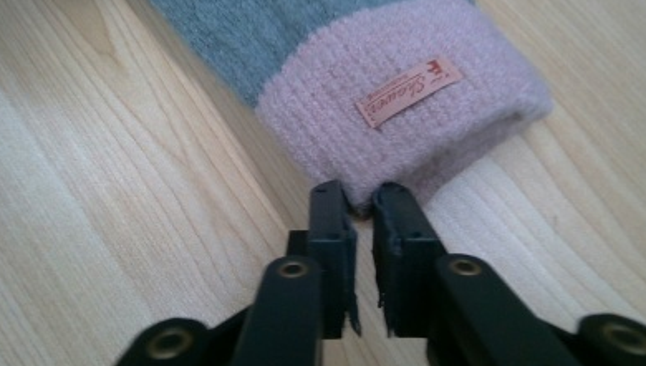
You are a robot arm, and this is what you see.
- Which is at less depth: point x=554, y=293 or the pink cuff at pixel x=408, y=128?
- The pink cuff at pixel x=408, y=128 sits closer.
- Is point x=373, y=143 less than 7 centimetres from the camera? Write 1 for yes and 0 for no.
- 0
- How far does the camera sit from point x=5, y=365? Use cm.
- 11.4 centimetres.
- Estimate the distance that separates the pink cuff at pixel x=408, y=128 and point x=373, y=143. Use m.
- About 0.009 metres.
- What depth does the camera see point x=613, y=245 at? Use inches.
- 5.5 inches from the camera.
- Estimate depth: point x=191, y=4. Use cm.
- It's roughly 12.5 centimetres from the lens.
